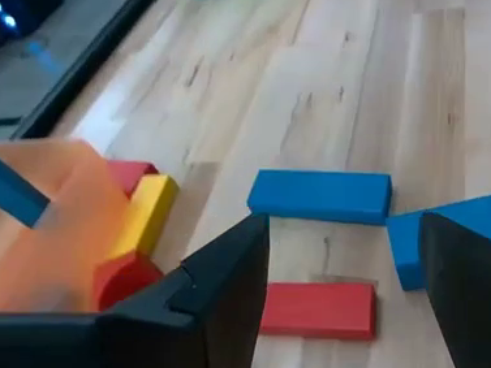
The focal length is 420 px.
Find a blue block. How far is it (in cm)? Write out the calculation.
Position in the image: (331, 197)
Opposite edges: (250, 194), (390, 199)
Apparent size = √((390 - 250)² + (199 - 194)²) = 140 px
Physical size ≈ 9.1 cm
Depth = focal length × physical size / apparent size = 420 × 9.1 / 140 = 27.3 cm
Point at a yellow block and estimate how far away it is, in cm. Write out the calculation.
Position in the image: (151, 200)
Opposite edges: (128, 212), (163, 226)
Apparent size = √((163 - 128)² + (226 - 212)²) = 38 px
Physical size ≈ 2.7 cm
Depth = focal length × physical size / apparent size = 420 × 2.7 / 38 = 29.8 cm
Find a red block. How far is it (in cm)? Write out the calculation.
Position in the image: (310, 310)
Opposite edges: (317, 336), (318, 283)
Apparent size = √((318 - 317)² + (336 - 283)²) = 53 px
Physical size ≈ 2.6 cm
Depth = focal length × physical size / apparent size = 420 × 2.6 / 53 = 20.6 cm
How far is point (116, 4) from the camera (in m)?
3.132
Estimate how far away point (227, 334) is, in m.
0.071
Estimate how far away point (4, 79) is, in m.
2.839
